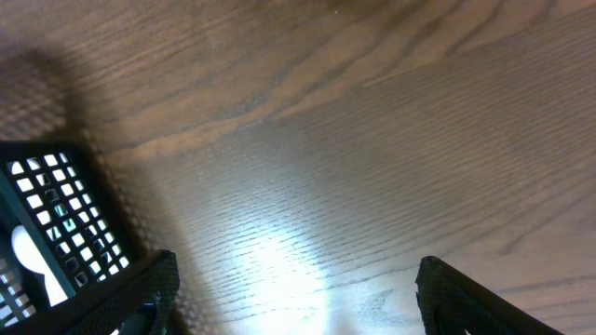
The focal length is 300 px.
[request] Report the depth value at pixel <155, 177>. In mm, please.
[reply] About 265mm.
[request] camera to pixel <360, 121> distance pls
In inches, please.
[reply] Around 9.7in.
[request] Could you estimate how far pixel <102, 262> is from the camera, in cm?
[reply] 23.1cm or so.
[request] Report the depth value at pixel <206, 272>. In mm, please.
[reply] 282mm, roughly.
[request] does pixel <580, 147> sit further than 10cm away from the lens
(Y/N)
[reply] Y
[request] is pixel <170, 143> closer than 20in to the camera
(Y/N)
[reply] Y
